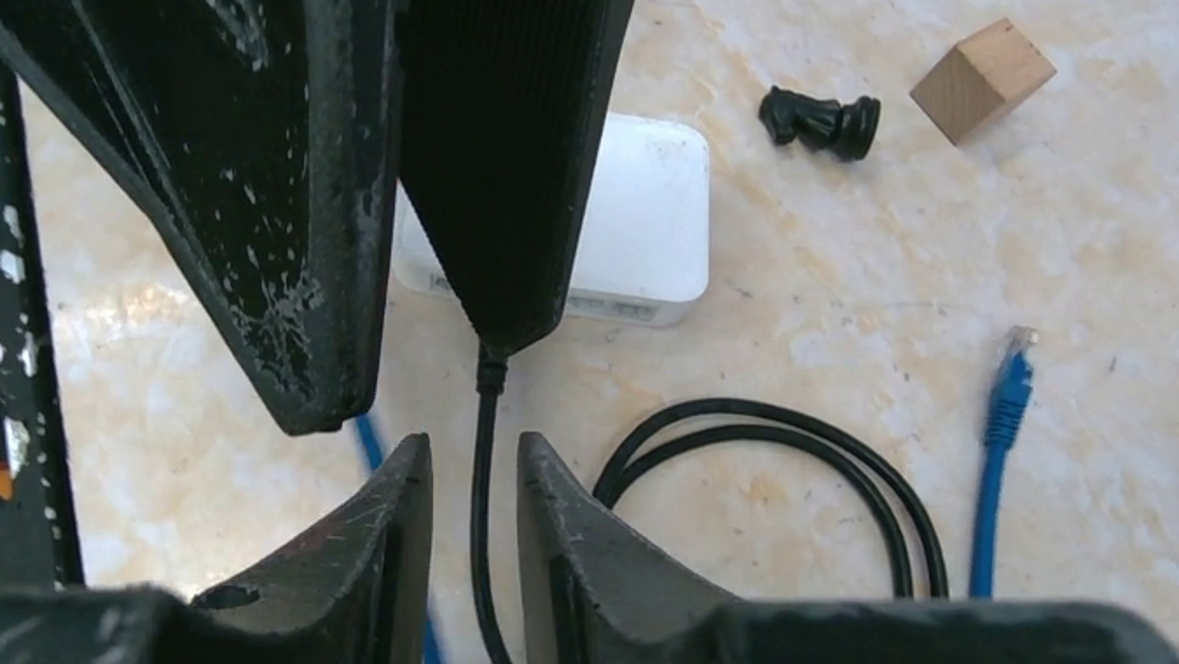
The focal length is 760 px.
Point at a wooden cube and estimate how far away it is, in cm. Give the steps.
Pixel: (992, 70)
Endpoints: (953, 46), (1007, 113)
Span in the image = √((1007 − 953)² + (113 − 46)²) = 86 px
Actual span ≈ 3.2 cm
Distance = focal length × actual span / span in the image = 760 × 3.2 / 86 = 28.3 cm
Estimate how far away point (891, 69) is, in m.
0.32
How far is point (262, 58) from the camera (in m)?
0.06
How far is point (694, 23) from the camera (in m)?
0.31
